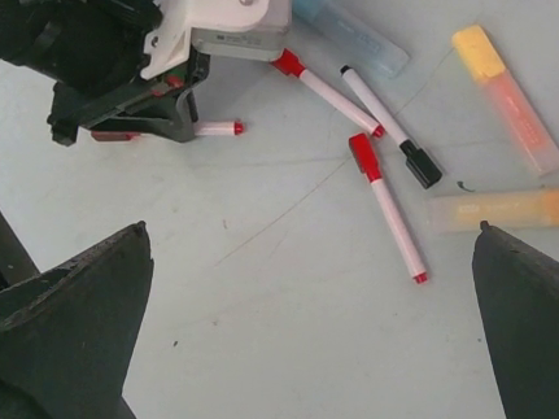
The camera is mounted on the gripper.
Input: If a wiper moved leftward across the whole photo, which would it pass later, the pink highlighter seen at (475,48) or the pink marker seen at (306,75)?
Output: the pink marker
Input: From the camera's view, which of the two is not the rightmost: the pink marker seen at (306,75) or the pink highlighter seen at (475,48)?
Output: the pink marker
